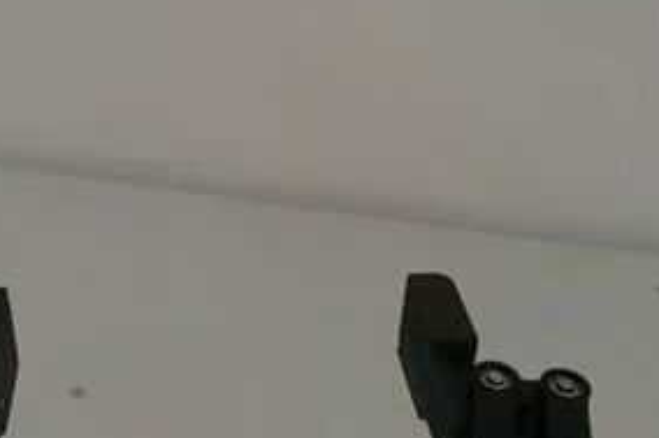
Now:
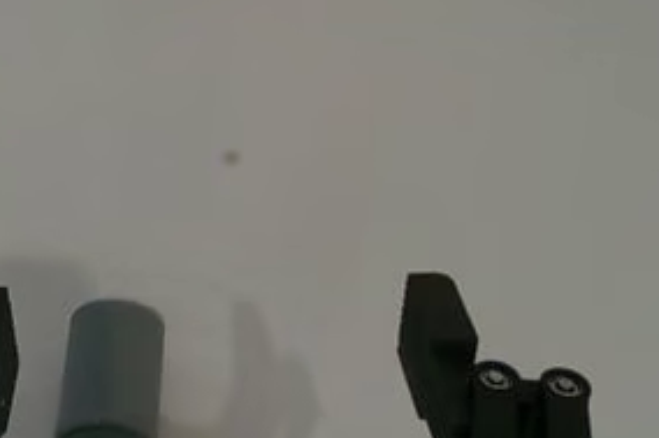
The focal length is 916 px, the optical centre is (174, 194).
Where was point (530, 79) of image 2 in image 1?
[351, 325]
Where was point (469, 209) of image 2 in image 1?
[293, 433]
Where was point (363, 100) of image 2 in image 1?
[201, 346]
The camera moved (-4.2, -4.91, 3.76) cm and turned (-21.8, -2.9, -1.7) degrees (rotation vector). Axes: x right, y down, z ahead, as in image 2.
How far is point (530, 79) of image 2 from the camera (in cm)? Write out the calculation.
Match in image 1: (351, 325)
Lens distortion: small
Corrected for the turn = (351, 325) rotated by (21.8, 2.9, 1.7) degrees = (405, -23)
Disparity in x = 405 - 530 = -125 px
Pixels from centre = 405 - 174 = 231 px
Depth = (focal length * move right - pixels from centre * move ahead) / disparity = (916 * (-4.2) - 231 * 3.76) / (-125) = (-3847.2 - 868.56) / (-125) = -4715.76 / (-125) = 37.7 cm
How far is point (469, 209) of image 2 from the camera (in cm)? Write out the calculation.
Match in image 1: (293, 433)
Lens distortion: small
Corrected for the turn = (293, 433) rotated by (21.8, 2.9, 1.7) degrees = (335, 83)
Disparity in x = 335 - 469 = -134 px
Pixels from centre = 335 - 174 = 161 px
Depth = (focal length * move right - pixels from centre * move ahead) / disparity = (916 * (-4.2) - 161 * 3.76) / (-134) = (-3847.2 - 605.36) / (-134) = -4452.56 / (-134) = 33.2 cm
